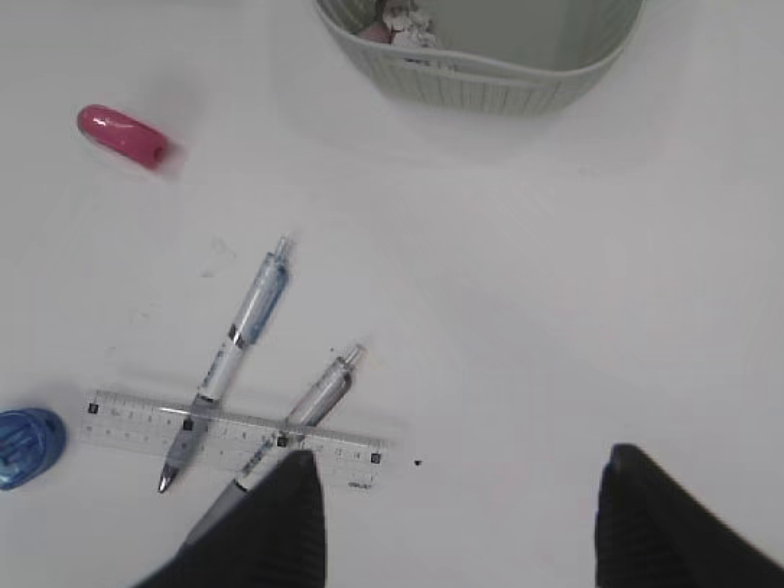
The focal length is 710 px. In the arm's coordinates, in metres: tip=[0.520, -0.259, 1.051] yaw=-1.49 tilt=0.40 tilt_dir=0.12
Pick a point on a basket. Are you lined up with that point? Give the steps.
Basket: pixel (488, 71)
Spot straight below the gripper: (456, 352)
Error right in the image ≈ 0.014 m
Error up in the image ≈ 0.129 m
Image right, in the arm's axes = (cos(yaw), sin(yaw)) = (cos(-1.49), sin(-1.49)) = (0.081, -0.997)
Image up, in the arm's axes = (-sin(yaw), cos(yaw)) = (0.997, 0.081)
Move = error right × image right + error up × image up = 0.014 × (0.081, -0.997) + 0.129 × (0.997, 0.081) = (0.130, -0.004) m
New position = tip + move = (0.520, -0.259) + (0.130, -0.004) = (0.650, -0.263) m
Distance to move = √(0.130² + (-0.004)²) = 0.130 m
Lined up (within 0.02 m)? 0.130 ≥ 0.02, so no
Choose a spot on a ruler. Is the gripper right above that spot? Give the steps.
Ruler: pixel (126, 422)
Spot straight below the gripper: (456, 352)
Error right in the image ≈ -0.174 m
Error up in the image ≈ -0.035 m
Image right, in the arm's axes = (cos(yaw), sin(yaw)) = (cos(-1.49), sin(-1.49)) = (0.081, -0.997)
Image up, in the arm's axes = (-sin(yaw), cos(yaw)) = (0.997, 0.081)
Move = error right × image right + error up × image up = -0.174 × (0.081, -0.997) + (-0.035) × (0.997, 0.081) = (-0.049, 0.171) m
New position = tip + move = (0.520, -0.259) + (-0.049, 0.171) = (0.471, -0.088) m
Distance to move = √((-0.049)² + 0.171²) = 0.178 m
Lined up (within 0.02 m)? 0.178 ≥ 0.02, so no
